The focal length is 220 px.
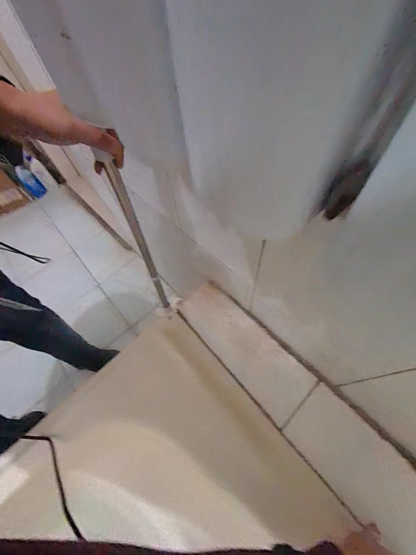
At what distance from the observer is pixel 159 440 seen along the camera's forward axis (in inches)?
14.26

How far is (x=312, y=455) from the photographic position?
1.152 ft

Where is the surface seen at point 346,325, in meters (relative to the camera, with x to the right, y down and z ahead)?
(0.175, 0.060, 0.280)

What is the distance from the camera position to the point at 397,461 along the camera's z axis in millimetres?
339

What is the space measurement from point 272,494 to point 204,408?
0.483 ft

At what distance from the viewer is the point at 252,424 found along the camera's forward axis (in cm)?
37.5

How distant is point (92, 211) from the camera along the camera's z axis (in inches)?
54.29

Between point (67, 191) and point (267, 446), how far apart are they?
1629mm

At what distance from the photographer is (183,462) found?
1.124ft

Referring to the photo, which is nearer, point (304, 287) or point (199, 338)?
point (304, 287)

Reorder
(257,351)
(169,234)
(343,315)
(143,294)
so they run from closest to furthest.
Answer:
1. (343,315)
2. (257,351)
3. (169,234)
4. (143,294)

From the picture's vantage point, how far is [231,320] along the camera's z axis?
47.8cm

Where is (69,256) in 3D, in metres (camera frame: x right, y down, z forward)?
(-0.731, -0.112, 1.174)

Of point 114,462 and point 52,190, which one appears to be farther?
point 52,190

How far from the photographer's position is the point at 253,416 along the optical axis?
0.382m

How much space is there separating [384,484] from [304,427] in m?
0.121

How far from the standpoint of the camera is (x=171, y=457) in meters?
0.347

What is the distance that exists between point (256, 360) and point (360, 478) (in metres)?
0.219

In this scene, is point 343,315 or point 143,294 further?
point 143,294

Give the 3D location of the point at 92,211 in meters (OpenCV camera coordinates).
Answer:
(-0.715, -0.407, 1.380)

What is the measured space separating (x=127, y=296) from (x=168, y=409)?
0.788m

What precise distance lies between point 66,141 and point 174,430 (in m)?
0.456

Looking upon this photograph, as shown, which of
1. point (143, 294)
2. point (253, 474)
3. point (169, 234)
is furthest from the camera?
point (143, 294)
